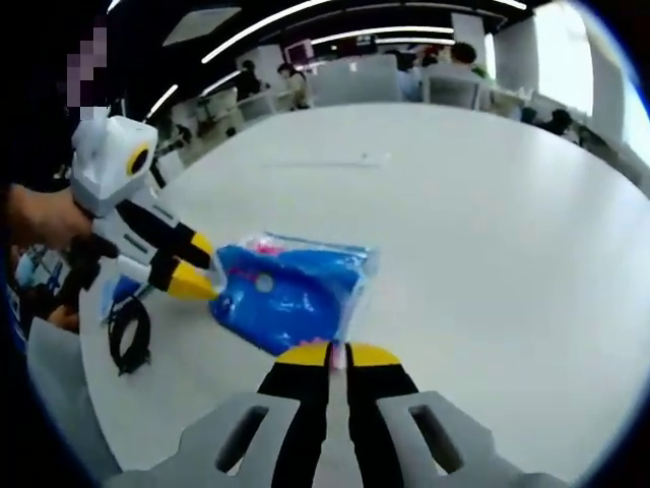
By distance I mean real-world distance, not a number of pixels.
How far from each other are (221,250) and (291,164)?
10.34 inches

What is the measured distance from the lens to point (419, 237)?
0.634ft

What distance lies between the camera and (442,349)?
121 mm

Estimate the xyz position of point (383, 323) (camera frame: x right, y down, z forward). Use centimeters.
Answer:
(3.5, 5.4, 14.4)

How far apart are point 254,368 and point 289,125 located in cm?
73.8

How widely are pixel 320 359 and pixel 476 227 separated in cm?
19.6

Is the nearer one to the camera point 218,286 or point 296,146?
point 218,286

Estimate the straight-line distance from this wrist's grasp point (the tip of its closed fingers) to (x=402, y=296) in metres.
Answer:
0.052

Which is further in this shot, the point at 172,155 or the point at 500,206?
the point at 172,155

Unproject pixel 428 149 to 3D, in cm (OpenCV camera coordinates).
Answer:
(16.3, -17.1, 32.5)

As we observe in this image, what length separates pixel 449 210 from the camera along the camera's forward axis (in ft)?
0.689

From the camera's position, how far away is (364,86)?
883 millimetres

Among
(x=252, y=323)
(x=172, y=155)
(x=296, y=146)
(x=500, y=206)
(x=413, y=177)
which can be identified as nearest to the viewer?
(x=252, y=323)

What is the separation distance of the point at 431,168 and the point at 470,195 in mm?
81

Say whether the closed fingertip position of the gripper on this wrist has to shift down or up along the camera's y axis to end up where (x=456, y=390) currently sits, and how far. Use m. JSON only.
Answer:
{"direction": "down", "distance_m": 0.036}

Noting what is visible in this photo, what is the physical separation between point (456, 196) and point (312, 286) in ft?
0.653

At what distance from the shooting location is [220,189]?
37.6 cm

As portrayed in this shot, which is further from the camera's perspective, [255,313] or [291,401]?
[255,313]

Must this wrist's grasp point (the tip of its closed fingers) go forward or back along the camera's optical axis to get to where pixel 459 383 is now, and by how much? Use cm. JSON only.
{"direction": "back", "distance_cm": 2.7}

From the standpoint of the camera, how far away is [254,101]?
84.64 inches

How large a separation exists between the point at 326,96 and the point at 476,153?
99.7 cm

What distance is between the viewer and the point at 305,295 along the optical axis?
15.4 centimetres

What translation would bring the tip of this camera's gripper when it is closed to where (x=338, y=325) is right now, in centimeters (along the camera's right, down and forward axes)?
(-0.9, -0.4, 0.8)

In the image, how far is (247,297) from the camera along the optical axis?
164mm

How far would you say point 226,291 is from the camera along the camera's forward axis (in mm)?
170

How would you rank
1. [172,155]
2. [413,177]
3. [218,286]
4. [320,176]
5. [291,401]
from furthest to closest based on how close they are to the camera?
1. [172,155]
2. [320,176]
3. [413,177]
4. [218,286]
5. [291,401]

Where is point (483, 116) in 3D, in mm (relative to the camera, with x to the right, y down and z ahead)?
(505, -444, 496)
